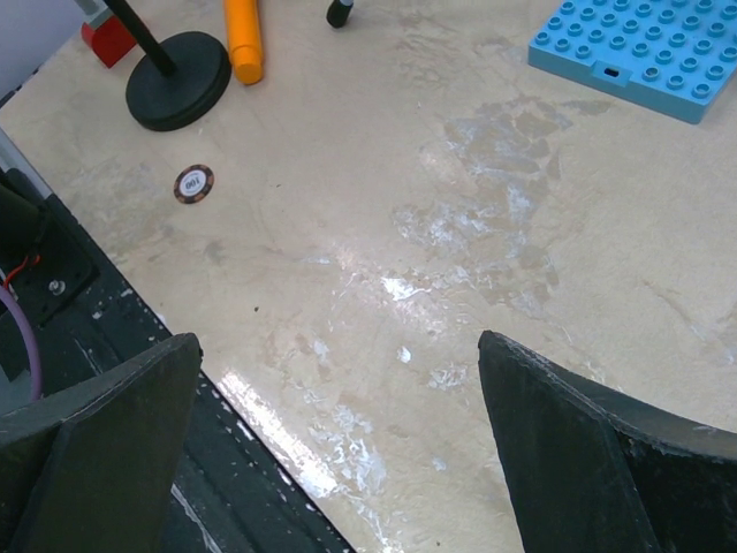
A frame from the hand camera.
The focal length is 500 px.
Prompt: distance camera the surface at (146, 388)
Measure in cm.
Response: 10.7 centimetres

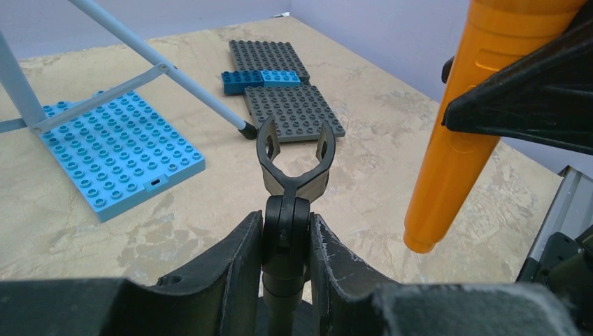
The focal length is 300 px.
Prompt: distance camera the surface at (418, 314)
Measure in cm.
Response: 3.1 centimetres

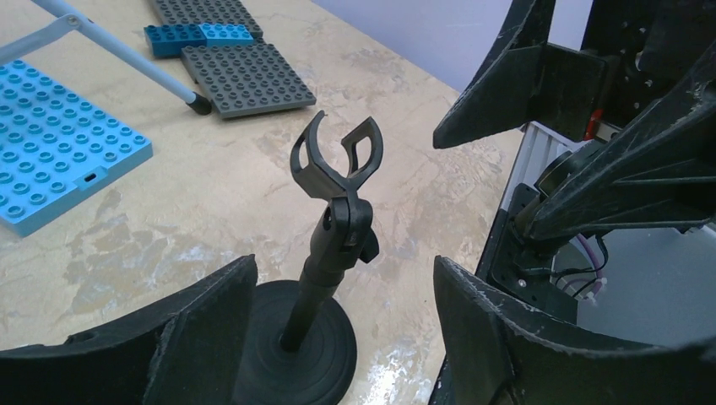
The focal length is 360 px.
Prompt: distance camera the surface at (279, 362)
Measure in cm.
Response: 27.3 centimetres

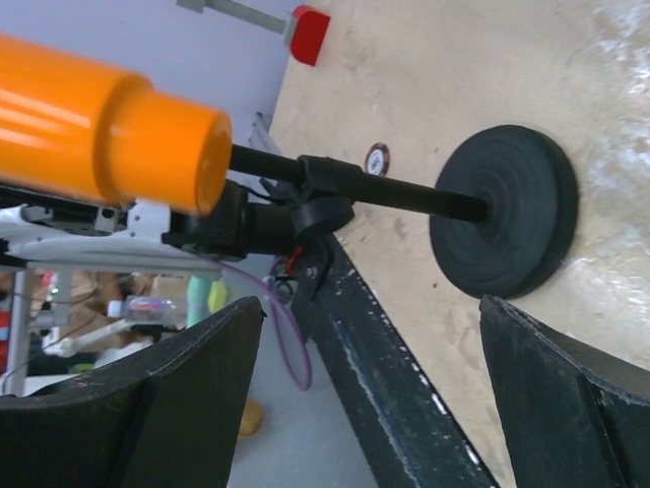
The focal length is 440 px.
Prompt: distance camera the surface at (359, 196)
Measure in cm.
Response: 21.5 centimetres

